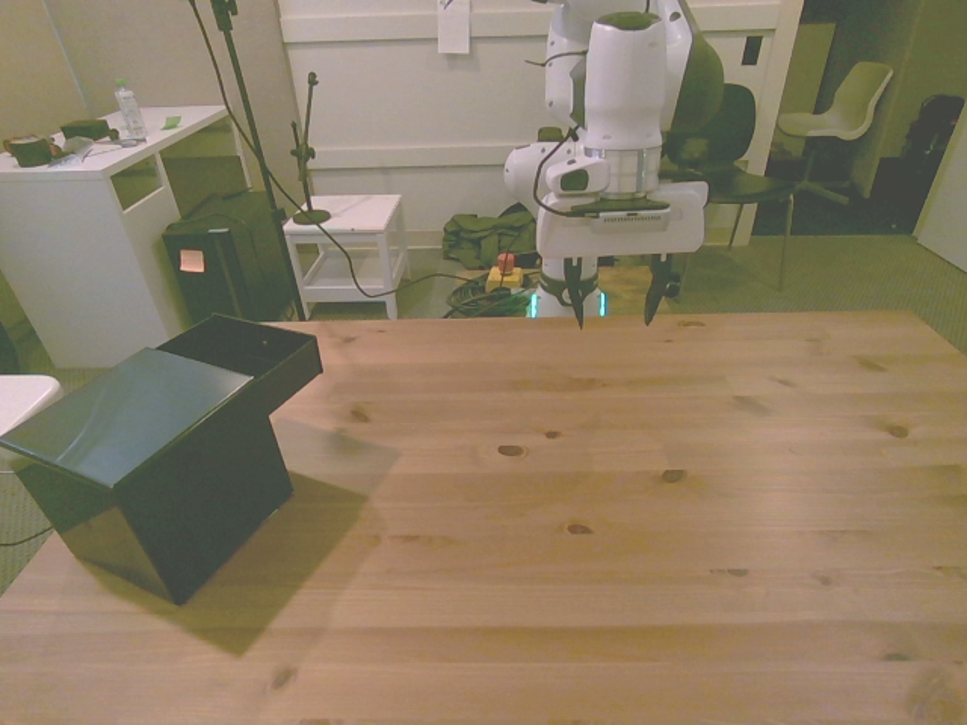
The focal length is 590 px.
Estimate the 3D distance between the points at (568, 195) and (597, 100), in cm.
10.1
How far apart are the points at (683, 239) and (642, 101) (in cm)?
16.9
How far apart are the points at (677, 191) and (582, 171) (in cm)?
11.5
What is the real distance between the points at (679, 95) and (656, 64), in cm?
9.7
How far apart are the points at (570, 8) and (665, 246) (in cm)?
38.5
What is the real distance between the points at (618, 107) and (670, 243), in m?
0.172
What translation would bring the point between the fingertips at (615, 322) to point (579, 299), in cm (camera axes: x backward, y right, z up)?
2.6, -5.1, 2.7
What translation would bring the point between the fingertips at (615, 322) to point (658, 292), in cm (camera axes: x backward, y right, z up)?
3.1, 4.6, 3.5
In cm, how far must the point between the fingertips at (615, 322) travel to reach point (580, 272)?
8.9
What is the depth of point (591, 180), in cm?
65.3
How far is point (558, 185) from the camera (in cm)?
65.9
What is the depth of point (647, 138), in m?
0.630
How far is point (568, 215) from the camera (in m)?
0.691
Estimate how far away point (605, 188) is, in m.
0.653
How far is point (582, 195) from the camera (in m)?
0.664
